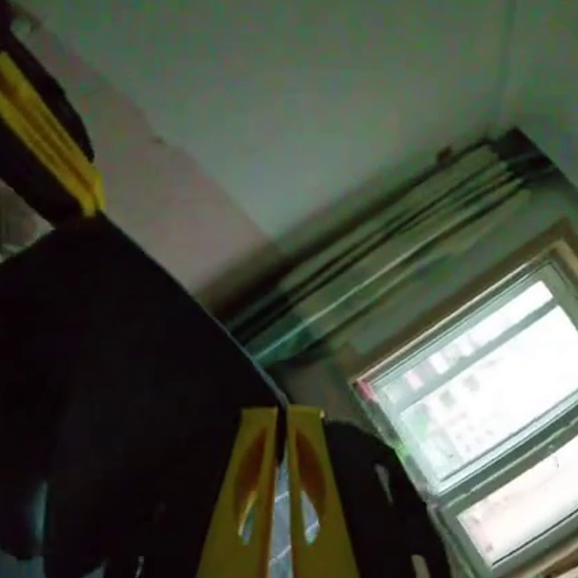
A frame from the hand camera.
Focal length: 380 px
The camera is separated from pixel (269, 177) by 1.8 m.
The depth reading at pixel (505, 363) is 2.5 m.
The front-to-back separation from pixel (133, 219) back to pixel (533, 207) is 0.9 m.
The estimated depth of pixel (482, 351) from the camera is 2.5 m.
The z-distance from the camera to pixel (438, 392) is 2.5 m.
